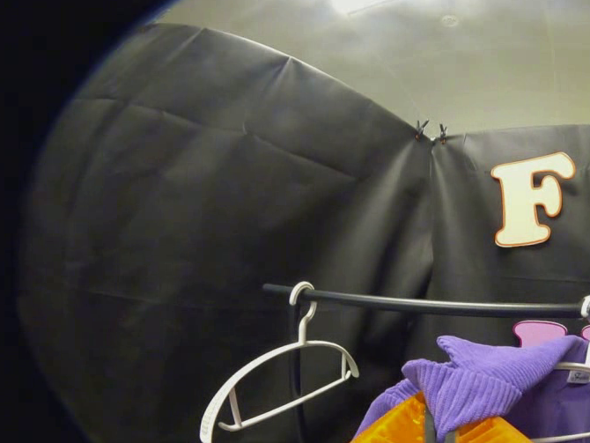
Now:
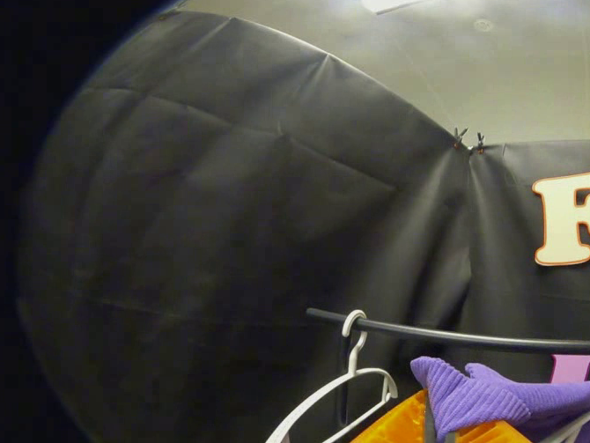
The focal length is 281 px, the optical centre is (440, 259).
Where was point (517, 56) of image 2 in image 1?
[483, 49]
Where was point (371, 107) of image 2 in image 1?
[331, 103]
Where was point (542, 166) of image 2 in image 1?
[502, 152]
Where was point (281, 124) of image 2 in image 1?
[246, 124]
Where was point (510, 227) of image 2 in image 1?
[471, 212]
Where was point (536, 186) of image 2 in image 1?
[494, 171]
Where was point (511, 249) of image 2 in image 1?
[472, 233]
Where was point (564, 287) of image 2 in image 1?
[525, 268]
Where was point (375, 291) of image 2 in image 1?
[338, 275]
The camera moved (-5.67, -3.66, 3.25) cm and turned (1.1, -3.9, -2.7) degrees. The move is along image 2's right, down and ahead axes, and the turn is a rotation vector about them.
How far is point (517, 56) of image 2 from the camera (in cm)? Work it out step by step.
Match in image 1: (483, 49)
Lens distortion: too large to triangulate
Estimated depth: about 150.2 cm
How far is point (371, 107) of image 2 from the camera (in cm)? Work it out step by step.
Match in image 1: (331, 103)
Lens distortion: too large to triangulate
Estimated depth: about 66.2 cm
